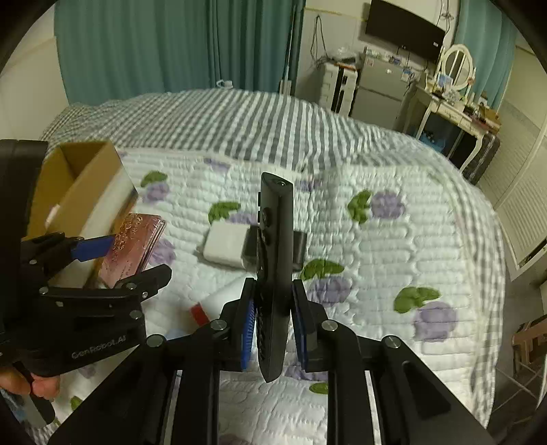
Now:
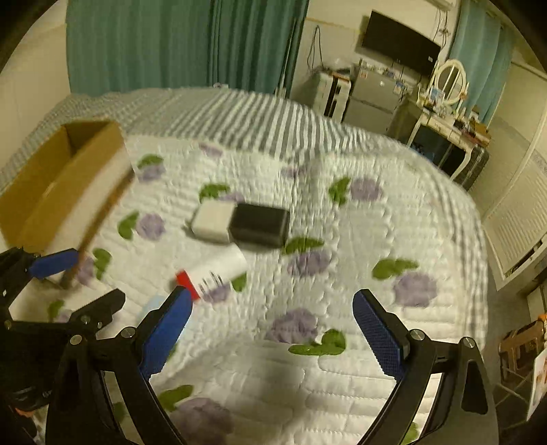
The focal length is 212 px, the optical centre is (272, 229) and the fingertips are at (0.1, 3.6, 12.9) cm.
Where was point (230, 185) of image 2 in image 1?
[240, 203]
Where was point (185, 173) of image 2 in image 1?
[191, 190]
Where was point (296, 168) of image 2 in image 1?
[311, 179]
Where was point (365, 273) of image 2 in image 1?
[386, 305]
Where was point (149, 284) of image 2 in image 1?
[164, 316]
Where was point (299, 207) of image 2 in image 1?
[317, 226]
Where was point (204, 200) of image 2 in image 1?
[214, 221]
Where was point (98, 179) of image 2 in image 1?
[100, 201]
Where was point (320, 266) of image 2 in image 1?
[340, 295]
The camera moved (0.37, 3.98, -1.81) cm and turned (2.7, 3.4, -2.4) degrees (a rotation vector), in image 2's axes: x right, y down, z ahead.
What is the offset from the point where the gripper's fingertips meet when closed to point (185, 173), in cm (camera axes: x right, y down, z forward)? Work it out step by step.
Match in image 1: (191, 190)
Lens distortion: too large to triangulate
Depth ~ 29.3 cm
Right of the camera ~ -13.2 cm
Down from the camera ~ -8.6 cm
Offset = (right, down, depth) - fingertips = (-13.2, -8.6, 29.3) - (0.1, 3.6, 12.9) = (-13.3, -12.2, 16.4) cm
Would the fingertips close on that exact spot? no
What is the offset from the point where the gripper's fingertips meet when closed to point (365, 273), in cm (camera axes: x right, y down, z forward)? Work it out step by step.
Match in image 1: (386, 305)
Lens distortion: too large to triangulate
Depth ~ 18.9 cm
Right of the camera ~ 9.0 cm
Down from the camera ~ 4.3 cm
Offset = (right, down, depth) - fingertips = (9.0, 4.3, 18.9) - (0.1, 3.6, 12.9) = (8.9, 0.7, 6.0) cm
Would the fingertips close on that exact spot? no
